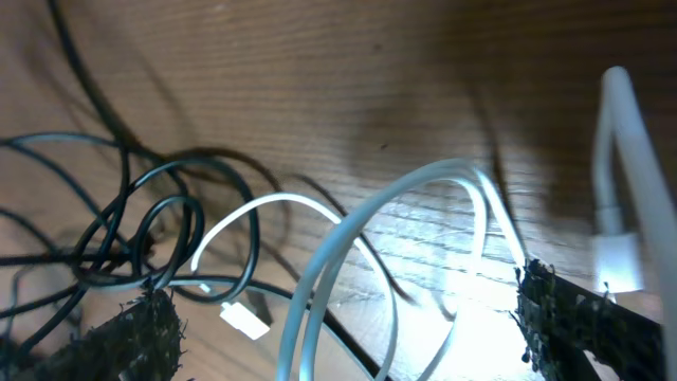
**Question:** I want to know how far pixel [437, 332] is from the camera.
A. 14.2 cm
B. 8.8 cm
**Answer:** A. 14.2 cm

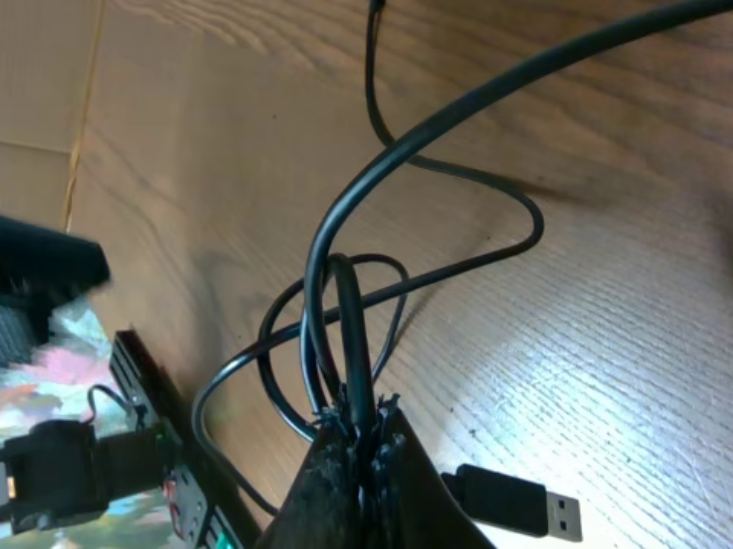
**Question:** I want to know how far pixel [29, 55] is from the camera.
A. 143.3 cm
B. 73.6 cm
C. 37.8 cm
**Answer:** B. 73.6 cm

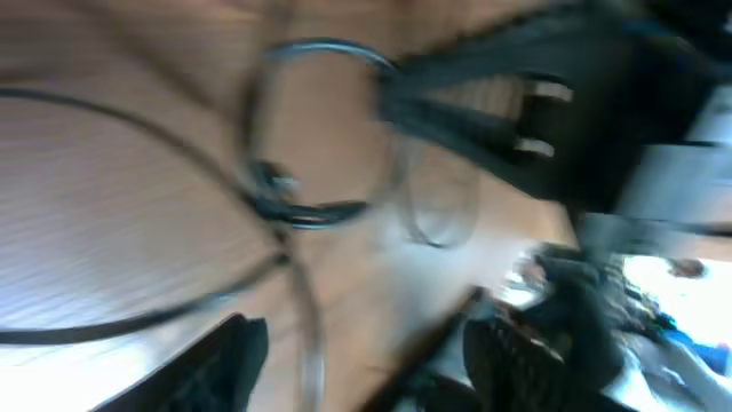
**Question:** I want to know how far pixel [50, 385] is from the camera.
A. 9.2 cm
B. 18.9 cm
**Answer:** B. 18.9 cm

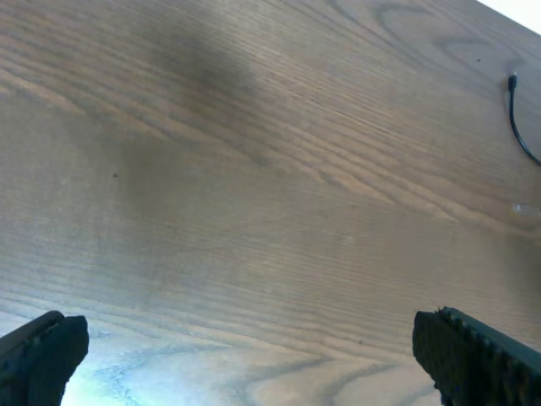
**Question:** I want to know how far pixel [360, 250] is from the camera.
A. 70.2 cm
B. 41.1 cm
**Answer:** B. 41.1 cm

